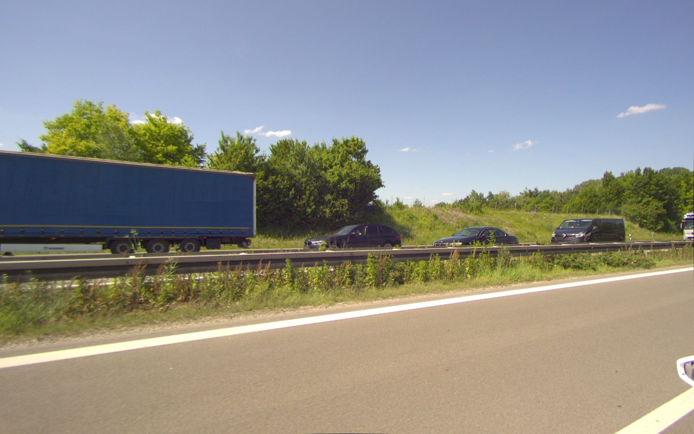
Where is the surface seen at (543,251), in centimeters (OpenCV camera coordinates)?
(644, 101, 1186)

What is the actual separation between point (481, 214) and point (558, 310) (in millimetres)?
43358

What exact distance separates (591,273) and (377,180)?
1013 inches

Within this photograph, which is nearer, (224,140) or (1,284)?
(1,284)

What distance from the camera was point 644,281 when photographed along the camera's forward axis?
29.7ft

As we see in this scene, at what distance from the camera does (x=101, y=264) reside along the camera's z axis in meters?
5.63

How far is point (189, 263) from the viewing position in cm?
631

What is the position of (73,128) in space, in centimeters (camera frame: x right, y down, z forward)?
(-2189, -695, 2821)

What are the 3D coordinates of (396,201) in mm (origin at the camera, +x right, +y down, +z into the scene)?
(5485, -2085, 41868)

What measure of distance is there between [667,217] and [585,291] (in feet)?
283

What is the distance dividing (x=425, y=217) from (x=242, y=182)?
27.0 m

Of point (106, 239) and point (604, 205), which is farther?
point (604, 205)

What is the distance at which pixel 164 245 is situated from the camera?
5.74 m

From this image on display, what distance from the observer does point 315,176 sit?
39571 mm

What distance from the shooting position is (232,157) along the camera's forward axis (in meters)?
28.3

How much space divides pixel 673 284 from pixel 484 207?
140 feet

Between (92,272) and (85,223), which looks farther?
(85,223)

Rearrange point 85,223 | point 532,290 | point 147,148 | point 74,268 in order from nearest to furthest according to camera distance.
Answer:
point 74,268 → point 532,290 → point 85,223 → point 147,148

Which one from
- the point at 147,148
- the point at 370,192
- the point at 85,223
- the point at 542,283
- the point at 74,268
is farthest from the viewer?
the point at 370,192

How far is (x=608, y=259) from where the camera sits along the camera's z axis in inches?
495

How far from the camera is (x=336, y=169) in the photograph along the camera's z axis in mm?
34143

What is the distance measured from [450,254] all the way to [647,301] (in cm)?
387

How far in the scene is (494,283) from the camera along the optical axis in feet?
27.8
